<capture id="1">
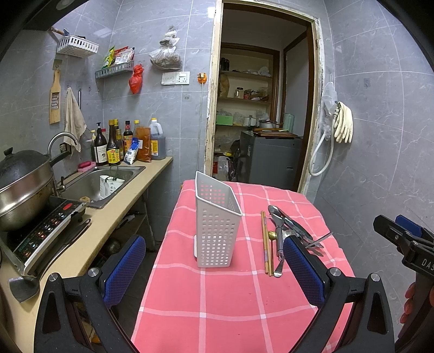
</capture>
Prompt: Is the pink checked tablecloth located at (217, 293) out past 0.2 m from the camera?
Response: yes

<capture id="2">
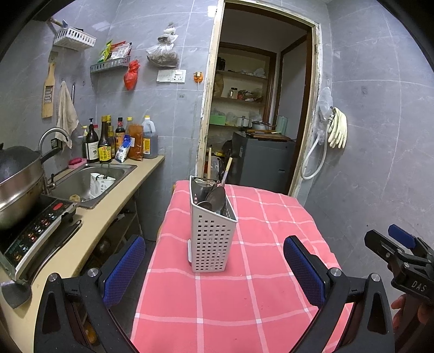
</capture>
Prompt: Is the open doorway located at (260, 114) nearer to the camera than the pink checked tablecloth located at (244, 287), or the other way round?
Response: the pink checked tablecloth

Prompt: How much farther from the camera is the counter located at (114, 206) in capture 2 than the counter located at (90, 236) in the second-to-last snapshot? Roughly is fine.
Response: 0.12 m

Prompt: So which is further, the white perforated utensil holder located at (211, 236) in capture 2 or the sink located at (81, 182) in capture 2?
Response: the sink

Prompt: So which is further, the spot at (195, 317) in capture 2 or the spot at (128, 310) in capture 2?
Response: the spot at (128, 310) in capture 2

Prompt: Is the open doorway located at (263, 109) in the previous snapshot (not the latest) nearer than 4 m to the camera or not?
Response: yes

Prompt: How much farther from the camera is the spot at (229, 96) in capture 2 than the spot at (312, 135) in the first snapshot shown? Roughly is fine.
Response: 1.05 m

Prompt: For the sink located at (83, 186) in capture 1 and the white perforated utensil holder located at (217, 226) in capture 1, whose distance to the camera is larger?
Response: the sink

